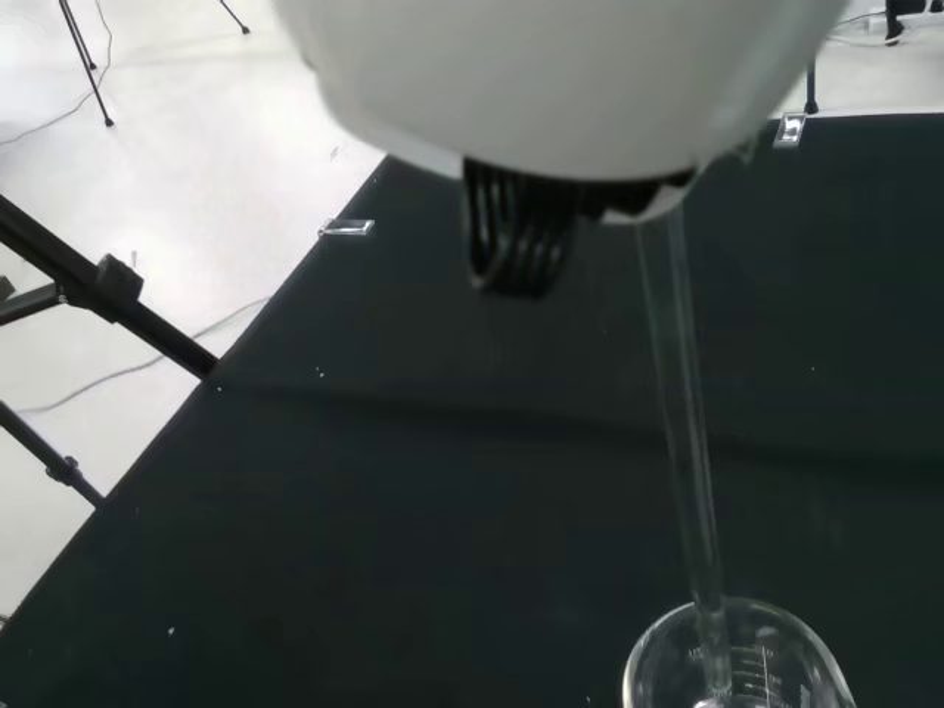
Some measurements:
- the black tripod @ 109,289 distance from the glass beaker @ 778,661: 471 mm
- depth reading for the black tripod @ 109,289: 597 mm
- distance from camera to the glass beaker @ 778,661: 312 mm
